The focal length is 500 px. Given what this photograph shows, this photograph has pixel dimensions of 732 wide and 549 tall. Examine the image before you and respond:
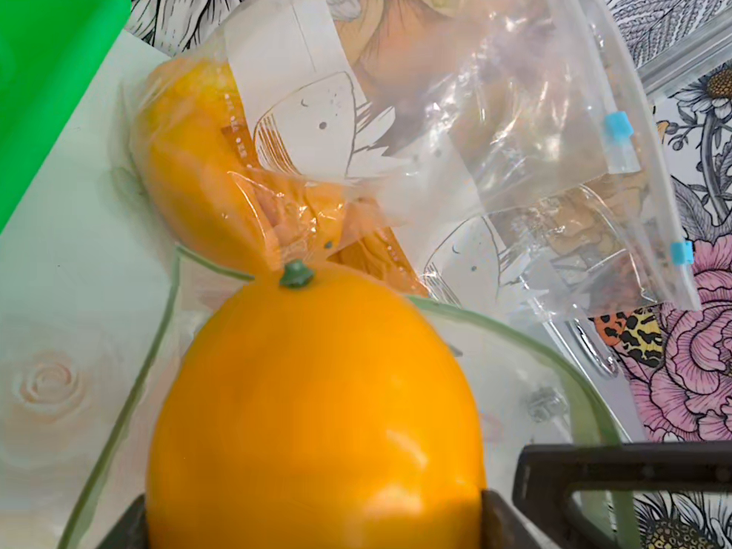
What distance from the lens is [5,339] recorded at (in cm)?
24.9

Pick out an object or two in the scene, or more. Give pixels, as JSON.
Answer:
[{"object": "mango", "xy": [313, 398]}]

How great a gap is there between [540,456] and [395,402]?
8.4 centimetres

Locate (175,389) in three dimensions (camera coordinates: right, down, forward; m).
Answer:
(-0.038, 0.021, 0.097)

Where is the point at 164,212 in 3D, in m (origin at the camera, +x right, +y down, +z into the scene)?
(-0.150, -0.044, 0.354)

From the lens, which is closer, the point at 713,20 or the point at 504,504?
the point at 504,504

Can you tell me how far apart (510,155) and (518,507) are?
0.189 metres

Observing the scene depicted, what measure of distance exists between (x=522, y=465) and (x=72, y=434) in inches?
8.96

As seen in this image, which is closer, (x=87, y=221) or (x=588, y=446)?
(x=588, y=446)

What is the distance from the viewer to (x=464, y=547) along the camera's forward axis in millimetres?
95

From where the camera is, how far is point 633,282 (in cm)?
38.1

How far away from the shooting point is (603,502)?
152 millimetres

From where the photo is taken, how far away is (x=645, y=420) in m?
0.667

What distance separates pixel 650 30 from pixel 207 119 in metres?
0.605

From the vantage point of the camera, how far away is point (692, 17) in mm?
654

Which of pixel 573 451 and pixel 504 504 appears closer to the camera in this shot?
pixel 504 504

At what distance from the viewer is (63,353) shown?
271 millimetres

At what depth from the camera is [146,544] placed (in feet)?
0.275
